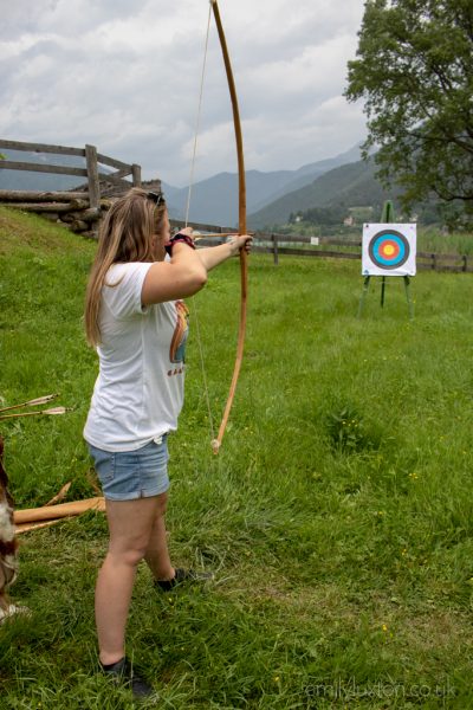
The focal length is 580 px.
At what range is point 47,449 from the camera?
2.90 meters

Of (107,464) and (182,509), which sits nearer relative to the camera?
(107,464)

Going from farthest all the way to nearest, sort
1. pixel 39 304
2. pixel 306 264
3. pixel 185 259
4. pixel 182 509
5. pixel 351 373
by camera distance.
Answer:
pixel 306 264, pixel 39 304, pixel 351 373, pixel 182 509, pixel 185 259

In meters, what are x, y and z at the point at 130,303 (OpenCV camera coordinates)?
(-0.27, -0.13, 1.48)

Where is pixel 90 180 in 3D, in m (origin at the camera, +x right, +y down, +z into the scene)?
(-2.37, -2.83, 9.46)

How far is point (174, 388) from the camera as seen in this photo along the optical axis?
65.8 inches

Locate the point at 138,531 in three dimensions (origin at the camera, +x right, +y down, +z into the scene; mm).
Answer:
(-270, 489, 1610)

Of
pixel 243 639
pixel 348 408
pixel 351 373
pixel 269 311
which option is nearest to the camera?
pixel 243 639

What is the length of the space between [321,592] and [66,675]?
0.91m

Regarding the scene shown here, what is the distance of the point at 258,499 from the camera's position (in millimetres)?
2604

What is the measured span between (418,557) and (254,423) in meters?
1.30

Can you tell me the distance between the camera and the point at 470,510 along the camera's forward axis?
8.12 ft

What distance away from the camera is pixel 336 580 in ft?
7.20

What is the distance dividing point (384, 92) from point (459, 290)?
823 cm

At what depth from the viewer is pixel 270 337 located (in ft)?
17.8

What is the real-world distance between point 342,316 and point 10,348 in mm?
3595

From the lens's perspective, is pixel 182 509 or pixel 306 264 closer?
pixel 182 509

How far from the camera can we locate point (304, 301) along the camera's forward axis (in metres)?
7.34

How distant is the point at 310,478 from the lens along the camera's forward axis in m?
2.83

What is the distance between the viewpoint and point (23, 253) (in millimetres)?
6766

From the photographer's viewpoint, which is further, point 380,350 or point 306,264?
point 306,264

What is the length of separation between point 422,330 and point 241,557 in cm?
408

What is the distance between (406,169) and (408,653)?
52.8 ft
